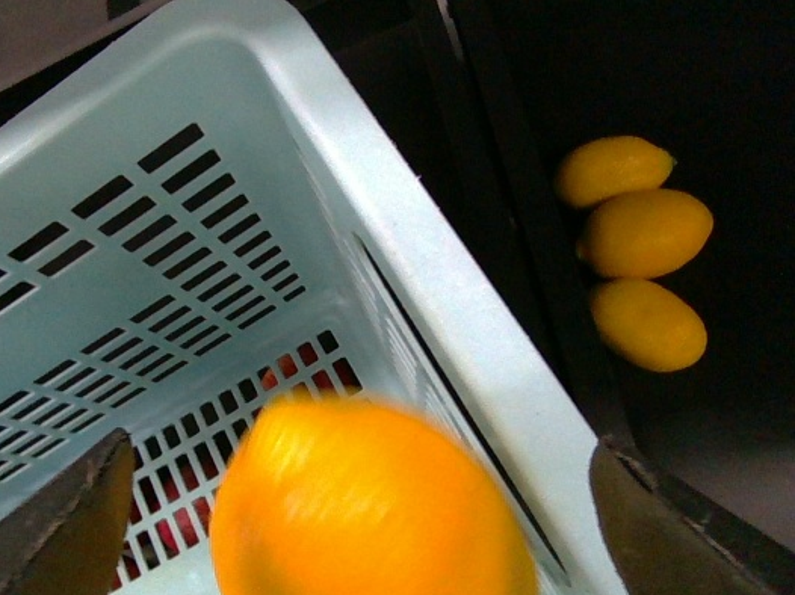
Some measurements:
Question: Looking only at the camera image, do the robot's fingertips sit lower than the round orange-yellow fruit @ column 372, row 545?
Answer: No.

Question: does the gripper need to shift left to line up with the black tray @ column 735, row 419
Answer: No

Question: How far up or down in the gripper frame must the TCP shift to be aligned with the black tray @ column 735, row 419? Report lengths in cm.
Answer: In gripper coordinates, the vertical correction needed to align with the black tray @ column 735, row 419 is 18.9 centimetres down.

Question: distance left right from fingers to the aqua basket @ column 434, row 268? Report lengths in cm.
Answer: 2.0 centimetres to the right, roughly.

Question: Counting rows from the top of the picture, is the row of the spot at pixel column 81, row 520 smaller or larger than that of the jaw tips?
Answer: The row number is larger for the spot at pixel column 81, row 520.

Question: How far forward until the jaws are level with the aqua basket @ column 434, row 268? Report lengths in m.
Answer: Still 0.049 metres.

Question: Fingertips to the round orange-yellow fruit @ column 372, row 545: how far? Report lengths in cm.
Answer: 3.8 centimetres, roughly.

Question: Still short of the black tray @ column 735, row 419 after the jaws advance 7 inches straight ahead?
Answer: Yes

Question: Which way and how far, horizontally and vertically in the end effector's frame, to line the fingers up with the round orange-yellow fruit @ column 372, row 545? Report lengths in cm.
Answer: It's 0.5 centimetres to the right and 3.6 centimetres down.

